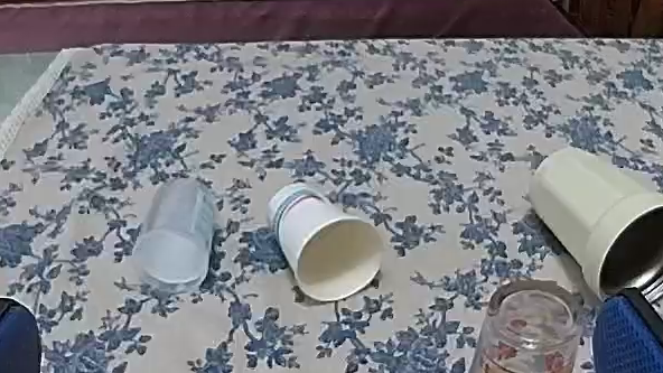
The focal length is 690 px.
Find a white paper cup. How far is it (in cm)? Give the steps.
Location: (329, 246)
Endpoints: (304, 184), (354, 294)
Size in the image = sqrt((354 - 304)^2 + (294 - 184)^2) = 121 px
True size: about 9.4 cm
Distance from the camera = focal length * true size / size in the image = 690 * 9.4 / 121 = 53.6 cm
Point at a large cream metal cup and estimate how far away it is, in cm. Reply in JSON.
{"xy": [634, 257], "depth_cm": 50.0}
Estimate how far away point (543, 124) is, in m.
0.75
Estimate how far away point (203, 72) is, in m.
0.89
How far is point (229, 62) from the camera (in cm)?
91.9
